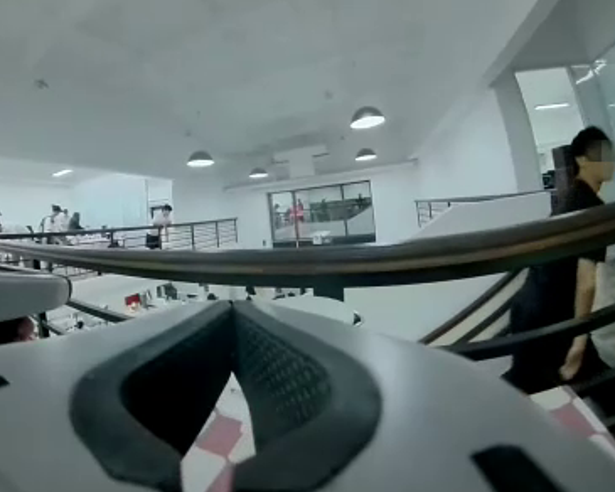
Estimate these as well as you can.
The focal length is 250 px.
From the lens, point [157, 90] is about 3.07 meters away.
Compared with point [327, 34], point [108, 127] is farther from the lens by 0.51 meters.
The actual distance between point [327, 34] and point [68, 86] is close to 3.92 meters.
